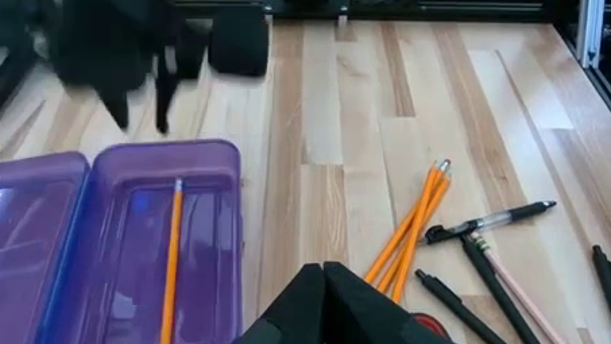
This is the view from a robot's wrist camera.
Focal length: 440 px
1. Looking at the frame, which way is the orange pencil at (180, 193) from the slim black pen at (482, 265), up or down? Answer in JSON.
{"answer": "up"}
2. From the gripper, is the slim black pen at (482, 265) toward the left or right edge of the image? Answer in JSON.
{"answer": "right"}
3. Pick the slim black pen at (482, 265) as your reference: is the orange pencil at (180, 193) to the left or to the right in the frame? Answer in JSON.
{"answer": "left"}
